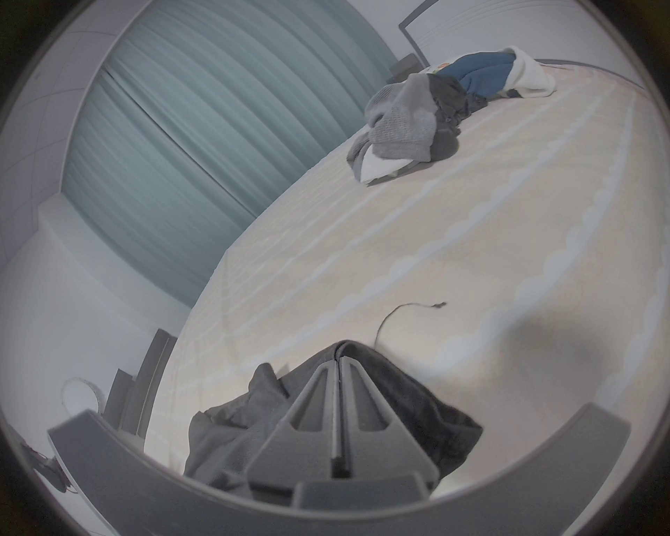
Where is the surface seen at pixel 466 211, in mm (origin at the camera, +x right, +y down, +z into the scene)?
(117, -51, 135)

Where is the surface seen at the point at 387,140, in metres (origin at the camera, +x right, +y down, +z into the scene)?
(0.071, -0.172, 0.208)

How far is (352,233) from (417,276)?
119 millimetres

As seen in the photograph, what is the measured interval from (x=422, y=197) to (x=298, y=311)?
0.192 meters

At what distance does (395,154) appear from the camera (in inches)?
8.55

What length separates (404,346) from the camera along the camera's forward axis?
0.355ft

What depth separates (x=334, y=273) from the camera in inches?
8.07

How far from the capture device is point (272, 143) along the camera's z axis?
1.146m

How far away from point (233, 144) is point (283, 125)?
400mm

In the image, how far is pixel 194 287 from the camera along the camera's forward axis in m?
1.805

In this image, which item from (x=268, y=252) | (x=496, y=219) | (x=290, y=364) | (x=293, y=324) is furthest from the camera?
(x=268, y=252)

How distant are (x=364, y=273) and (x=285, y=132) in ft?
4.686

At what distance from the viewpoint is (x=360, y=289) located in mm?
164

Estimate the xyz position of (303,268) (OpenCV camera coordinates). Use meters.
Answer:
(-0.045, 0.000, 0.259)

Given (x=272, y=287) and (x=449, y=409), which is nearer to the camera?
(x=449, y=409)

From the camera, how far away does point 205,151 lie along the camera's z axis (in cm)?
106.8

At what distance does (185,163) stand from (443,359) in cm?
184.7

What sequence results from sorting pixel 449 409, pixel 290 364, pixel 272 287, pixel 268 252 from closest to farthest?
pixel 449 409, pixel 290 364, pixel 272 287, pixel 268 252

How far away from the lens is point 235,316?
1.078 feet

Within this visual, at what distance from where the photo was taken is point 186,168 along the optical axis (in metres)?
1.101

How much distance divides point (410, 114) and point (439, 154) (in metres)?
0.067

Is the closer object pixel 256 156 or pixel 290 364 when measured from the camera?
pixel 290 364

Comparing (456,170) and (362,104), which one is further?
(362,104)
